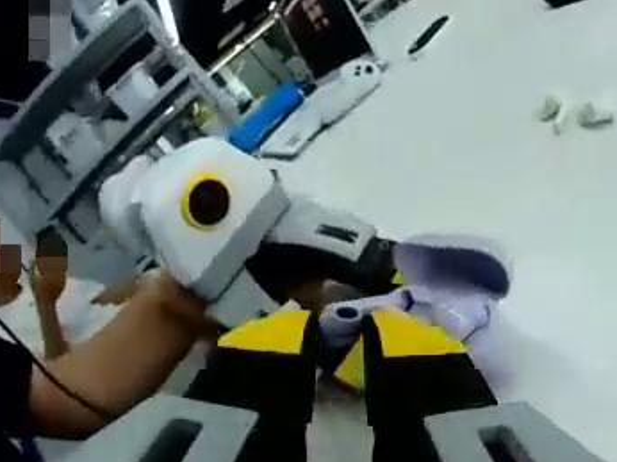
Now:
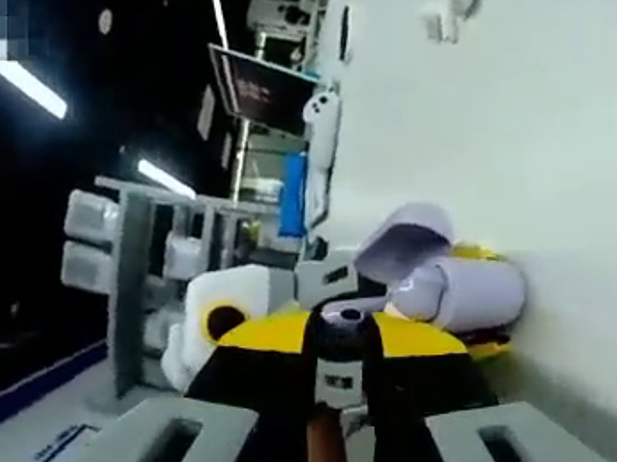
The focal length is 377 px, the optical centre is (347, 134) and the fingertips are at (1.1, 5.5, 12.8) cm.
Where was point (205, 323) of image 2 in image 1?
[189, 193]
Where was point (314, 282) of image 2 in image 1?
[309, 226]
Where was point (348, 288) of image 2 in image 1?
[347, 253]
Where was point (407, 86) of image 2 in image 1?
[478, 127]
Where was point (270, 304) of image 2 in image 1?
[253, 210]
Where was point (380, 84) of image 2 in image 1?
[447, 105]
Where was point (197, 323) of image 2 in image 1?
[178, 188]
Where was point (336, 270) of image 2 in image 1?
[335, 227]
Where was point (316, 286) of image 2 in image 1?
[310, 230]
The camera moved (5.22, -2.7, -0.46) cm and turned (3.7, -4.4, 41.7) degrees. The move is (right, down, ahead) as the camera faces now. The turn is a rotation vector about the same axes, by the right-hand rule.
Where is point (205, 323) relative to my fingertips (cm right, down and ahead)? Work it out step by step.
Same point in image 1: (189, 193)
Lens distortion: too large to triangulate
Estimated depth ≈ 16.7 cm
Right of the camera ≈ -7.3 cm
Down from the camera ≈ 9.7 cm
From the fingertips = (right, down, depth) − fingertips = (-7.3, 9.7, 16.7) − (1.1, 5.5, 12.8) = (-8.4, 4.2, 3.9) cm
Is that point where the fingertips would close? no
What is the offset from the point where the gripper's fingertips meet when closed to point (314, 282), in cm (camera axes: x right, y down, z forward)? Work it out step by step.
Same point in image 1: (309, 226)
Lens distortion: small
Without the rotation = (309, 226) rotated by (-3.7, 4.4, -41.7) degrees = (416, 242)
Shift in x = 416 − 314 = 102 px
Pixels from centre = 416 − 347 = 69 px
Depth = (focal length × move right − pixels from centre × move ahead) ÷ shift = (377 × 5.22 − 69 × (-0.46)) ÷ 102 = (1967.94 − (-31.74)) ÷ 102 = 1999.68 ÷ 102 = 19.6 cm
Right of the camera ≈ -1.8 cm
Down from the camera ≈ 8.2 cm
From the fingertips = (right, down, depth) − fingertips = (-1.8, 8.2, 19.6) − (1.1, 5.5, 12.8) = (-2.9, 2.7, 6.8) cm
Is that point where the fingertips would close? no
